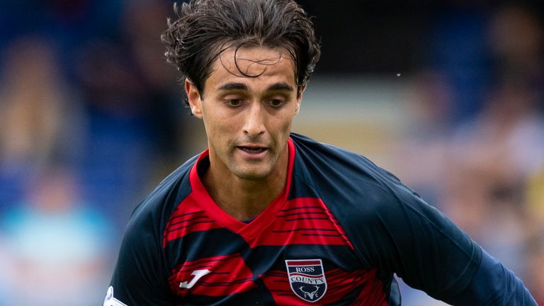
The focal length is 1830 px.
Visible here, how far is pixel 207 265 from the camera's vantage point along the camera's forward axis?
7.01m

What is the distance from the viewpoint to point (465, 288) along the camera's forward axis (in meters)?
6.87

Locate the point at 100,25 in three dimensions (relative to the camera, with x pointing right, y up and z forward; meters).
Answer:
(-1.41, 1.05, 15.03)

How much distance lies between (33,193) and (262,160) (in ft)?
24.9

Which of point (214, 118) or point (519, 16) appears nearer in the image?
point (214, 118)

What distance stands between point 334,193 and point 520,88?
700 cm

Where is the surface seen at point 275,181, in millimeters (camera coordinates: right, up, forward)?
(12, -111, 7035)

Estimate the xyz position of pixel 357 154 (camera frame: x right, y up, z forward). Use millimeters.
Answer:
(336, -7, 7176)

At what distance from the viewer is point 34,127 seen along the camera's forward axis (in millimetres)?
14602

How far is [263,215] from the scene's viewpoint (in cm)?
698

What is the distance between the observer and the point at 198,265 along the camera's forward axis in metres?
7.00

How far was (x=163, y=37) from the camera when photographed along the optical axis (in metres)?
7.63

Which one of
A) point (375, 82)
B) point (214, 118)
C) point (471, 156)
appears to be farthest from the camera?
point (375, 82)

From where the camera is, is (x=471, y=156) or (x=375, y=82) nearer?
(x=471, y=156)

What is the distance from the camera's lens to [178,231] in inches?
274

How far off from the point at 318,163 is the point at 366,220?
0.53 m

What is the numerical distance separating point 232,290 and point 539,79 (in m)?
7.10

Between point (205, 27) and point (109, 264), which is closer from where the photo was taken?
point (205, 27)

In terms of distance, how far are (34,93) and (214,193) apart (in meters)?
7.71

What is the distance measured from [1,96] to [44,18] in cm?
83

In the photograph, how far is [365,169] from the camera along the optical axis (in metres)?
6.90

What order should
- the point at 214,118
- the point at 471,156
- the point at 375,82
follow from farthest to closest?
1. the point at 375,82
2. the point at 471,156
3. the point at 214,118

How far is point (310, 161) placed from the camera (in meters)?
7.14
